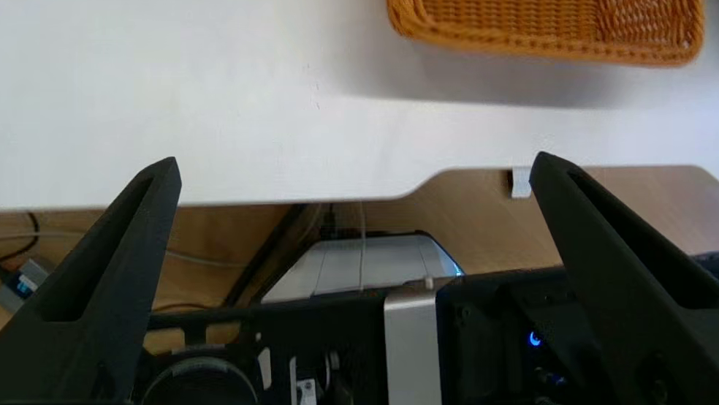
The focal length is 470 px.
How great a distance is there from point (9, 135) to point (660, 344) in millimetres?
386

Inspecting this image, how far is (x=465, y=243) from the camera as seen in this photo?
1270mm

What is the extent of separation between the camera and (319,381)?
1.325 feet

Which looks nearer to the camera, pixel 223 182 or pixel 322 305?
pixel 223 182

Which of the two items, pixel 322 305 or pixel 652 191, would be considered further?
pixel 652 191

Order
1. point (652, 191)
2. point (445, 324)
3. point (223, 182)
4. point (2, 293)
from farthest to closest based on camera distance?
point (652, 191)
point (2, 293)
point (445, 324)
point (223, 182)

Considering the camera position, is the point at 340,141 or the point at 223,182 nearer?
the point at 223,182

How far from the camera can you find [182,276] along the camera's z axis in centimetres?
100.7

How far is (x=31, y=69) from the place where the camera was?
32.1 centimetres

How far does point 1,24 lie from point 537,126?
46.6 centimetres

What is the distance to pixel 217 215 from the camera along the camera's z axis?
40.66 inches

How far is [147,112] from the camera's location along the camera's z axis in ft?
1.15

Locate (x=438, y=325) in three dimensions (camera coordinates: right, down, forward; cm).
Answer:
(7.1, 11.2, 43.8)

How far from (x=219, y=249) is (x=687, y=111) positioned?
861 mm

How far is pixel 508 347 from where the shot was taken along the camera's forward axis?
47.6cm

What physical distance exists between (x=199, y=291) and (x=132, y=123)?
0.74m

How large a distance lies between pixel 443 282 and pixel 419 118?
0.537 feet

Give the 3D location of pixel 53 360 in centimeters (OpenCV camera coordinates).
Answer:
(-4.3, 2.2, 6.3)

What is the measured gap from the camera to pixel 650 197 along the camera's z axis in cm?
138.4

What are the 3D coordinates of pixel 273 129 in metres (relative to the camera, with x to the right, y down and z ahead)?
(-0.071, -0.061, 0.384)

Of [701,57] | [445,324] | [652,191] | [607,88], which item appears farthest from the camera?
[652,191]

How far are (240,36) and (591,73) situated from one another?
364 millimetres

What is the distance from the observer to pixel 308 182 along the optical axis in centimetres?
39.3
